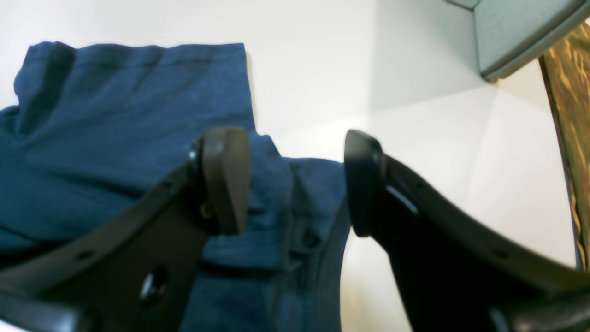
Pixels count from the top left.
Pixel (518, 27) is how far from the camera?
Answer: Approximately 24.3 cm.
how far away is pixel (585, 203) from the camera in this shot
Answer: Approximately 26.5 cm.
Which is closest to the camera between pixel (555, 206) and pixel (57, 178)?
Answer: Pixel (57, 178).
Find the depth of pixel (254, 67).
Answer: Approximately 22.4 cm.
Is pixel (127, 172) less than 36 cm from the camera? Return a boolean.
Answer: True
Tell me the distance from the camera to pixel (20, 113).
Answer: Approximately 17.1 cm.
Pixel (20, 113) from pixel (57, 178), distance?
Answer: Approximately 5.6 cm.
